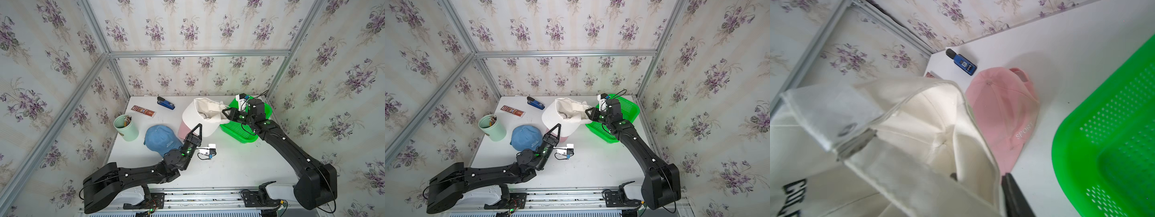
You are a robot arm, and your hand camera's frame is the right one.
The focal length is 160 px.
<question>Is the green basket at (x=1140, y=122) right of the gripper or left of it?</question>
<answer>Right, no doubt.</answer>
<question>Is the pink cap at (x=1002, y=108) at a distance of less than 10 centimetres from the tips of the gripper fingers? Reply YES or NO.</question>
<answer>NO.</answer>
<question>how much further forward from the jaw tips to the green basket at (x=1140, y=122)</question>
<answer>13.2 centimetres.</answer>
